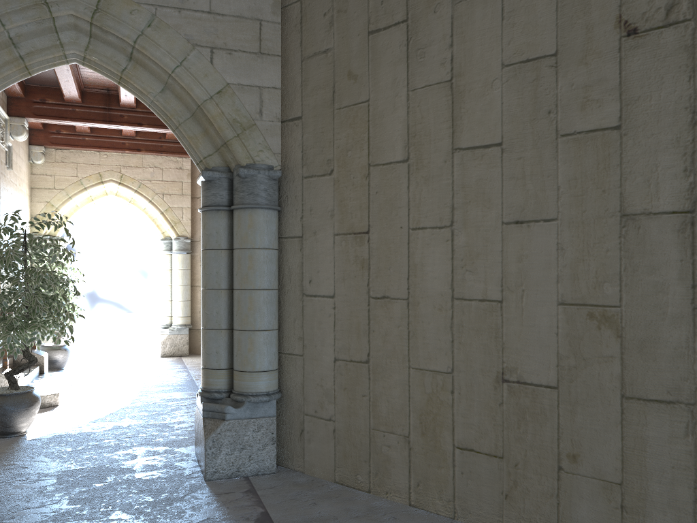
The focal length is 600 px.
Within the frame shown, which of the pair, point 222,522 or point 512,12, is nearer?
point 512,12

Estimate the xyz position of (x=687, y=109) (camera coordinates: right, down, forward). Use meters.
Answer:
(1.20, -0.64, 2.13)

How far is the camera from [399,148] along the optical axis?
298 cm

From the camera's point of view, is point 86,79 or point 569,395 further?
point 86,79

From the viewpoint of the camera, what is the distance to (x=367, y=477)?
314 cm

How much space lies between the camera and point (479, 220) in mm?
2690

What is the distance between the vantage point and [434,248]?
9.36ft

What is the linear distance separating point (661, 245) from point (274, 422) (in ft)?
7.23

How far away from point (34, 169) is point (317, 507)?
285 inches

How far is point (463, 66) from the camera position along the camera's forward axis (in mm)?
2741

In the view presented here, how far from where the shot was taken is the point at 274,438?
345cm

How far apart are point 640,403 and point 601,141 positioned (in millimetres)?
1007

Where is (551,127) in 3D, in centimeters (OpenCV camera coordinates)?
(83, -66, 246)

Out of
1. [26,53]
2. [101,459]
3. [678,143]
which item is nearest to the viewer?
[678,143]

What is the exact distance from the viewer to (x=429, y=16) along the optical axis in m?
2.86

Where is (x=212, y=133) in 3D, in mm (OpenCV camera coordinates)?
(-774, -887, 3420)

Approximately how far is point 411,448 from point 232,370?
119cm

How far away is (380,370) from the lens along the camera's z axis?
3.08 metres

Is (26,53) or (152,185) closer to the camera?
(26,53)

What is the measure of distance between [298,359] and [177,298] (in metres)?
5.84

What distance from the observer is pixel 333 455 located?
3305 millimetres

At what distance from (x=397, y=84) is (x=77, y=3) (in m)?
1.71

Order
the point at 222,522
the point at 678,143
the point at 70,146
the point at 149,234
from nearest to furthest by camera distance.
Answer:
the point at 678,143 < the point at 222,522 < the point at 70,146 < the point at 149,234
